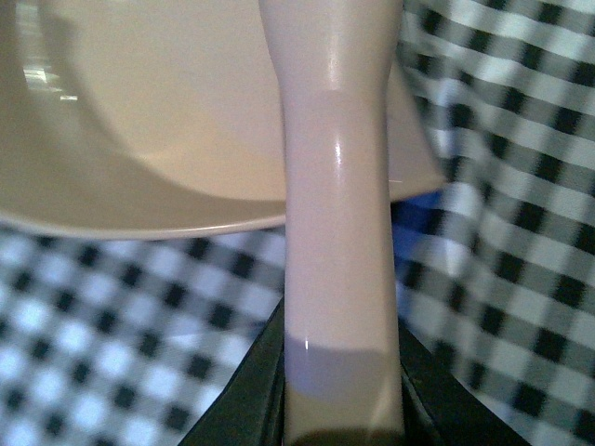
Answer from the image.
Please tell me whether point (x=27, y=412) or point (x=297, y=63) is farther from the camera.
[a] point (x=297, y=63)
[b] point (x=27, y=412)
b
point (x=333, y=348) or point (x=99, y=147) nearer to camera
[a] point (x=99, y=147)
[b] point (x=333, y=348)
b
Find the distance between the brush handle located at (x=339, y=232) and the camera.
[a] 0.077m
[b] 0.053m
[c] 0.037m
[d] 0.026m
a
